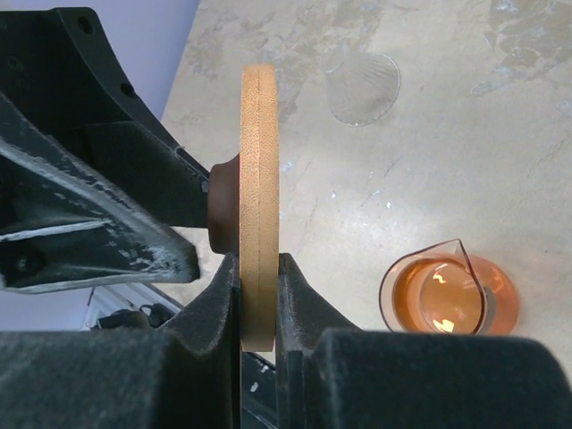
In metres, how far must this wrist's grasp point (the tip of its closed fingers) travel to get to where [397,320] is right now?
0.18

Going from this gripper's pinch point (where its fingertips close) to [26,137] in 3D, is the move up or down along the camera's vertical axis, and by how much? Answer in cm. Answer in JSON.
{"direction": "up", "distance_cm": 4.4}

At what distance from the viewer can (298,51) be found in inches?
22.19

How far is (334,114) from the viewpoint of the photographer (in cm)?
50.7

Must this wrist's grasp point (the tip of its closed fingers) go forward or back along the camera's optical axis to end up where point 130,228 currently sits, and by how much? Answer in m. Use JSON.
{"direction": "back", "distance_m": 0.021}

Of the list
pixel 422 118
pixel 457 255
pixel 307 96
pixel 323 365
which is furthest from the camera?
pixel 307 96

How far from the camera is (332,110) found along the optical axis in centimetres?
51.1

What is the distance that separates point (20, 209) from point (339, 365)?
0.507 ft

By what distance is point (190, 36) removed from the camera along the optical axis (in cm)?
72.3

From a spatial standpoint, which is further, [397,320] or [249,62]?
[249,62]

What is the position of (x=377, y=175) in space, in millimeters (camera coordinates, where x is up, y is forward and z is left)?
(45, 458, -105)

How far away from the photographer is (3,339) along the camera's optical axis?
0.106 ft

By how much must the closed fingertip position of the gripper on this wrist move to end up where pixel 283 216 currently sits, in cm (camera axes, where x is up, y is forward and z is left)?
(1.5, 37.3, -0.7)

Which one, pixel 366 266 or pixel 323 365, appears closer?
pixel 323 365

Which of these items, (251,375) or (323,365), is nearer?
(323,365)

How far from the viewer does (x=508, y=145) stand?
38.7 centimetres

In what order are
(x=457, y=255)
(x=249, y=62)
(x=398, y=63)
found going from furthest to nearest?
1. (x=249, y=62)
2. (x=398, y=63)
3. (x=457, y=255)

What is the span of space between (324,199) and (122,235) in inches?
14.84

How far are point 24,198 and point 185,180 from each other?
0.200 feet

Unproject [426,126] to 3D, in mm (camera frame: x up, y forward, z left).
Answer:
(96, 436, -154)

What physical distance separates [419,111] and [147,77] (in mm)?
505

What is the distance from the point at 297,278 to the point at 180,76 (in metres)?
0.69

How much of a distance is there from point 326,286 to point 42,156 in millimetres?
382

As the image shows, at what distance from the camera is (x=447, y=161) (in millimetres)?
416

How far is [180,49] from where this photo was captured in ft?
2.46

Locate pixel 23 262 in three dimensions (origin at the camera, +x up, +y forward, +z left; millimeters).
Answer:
(-19, 147, 104)

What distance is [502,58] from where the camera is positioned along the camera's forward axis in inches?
15.95
